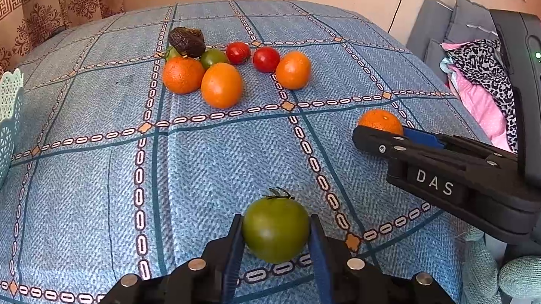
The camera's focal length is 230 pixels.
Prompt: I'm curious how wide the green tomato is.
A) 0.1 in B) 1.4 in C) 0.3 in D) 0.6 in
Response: B)

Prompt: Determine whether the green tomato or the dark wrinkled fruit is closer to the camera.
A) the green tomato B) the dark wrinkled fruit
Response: A)

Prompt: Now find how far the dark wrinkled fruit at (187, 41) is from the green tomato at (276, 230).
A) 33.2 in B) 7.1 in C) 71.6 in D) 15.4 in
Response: B)

